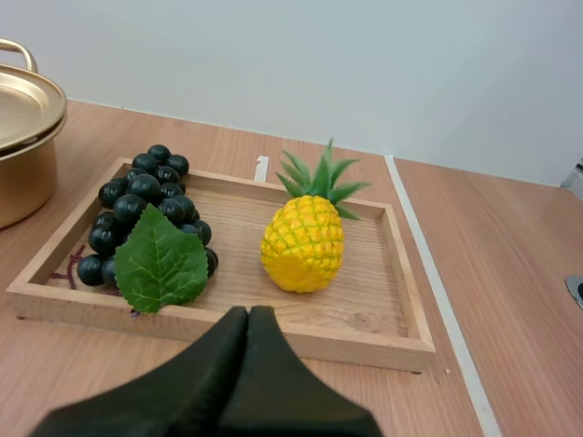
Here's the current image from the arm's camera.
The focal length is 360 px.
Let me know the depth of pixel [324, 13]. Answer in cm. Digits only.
39.0
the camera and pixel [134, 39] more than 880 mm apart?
nope
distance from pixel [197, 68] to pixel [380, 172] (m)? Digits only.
0.254
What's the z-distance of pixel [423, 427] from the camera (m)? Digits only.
0.214
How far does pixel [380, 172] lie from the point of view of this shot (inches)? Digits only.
17.8
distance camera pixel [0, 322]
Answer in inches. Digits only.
8.6
